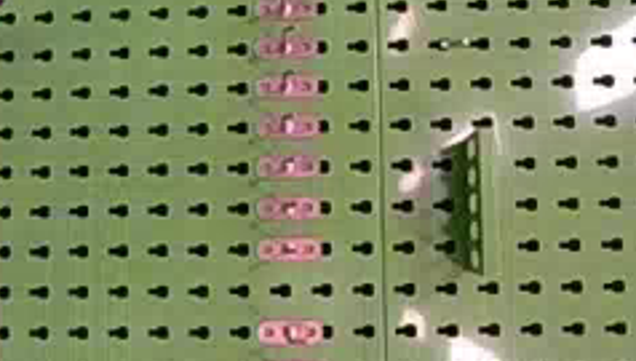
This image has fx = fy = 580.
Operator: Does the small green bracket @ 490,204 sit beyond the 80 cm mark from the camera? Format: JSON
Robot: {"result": false}
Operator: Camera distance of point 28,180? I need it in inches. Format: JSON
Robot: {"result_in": 27.5}
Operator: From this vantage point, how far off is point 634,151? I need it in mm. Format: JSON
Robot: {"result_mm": 730}
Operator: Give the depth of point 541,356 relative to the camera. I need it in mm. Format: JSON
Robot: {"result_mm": 701}
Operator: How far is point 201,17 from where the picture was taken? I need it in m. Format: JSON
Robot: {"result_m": 0.750}
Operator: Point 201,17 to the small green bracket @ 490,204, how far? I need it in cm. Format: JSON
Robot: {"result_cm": 42.8}
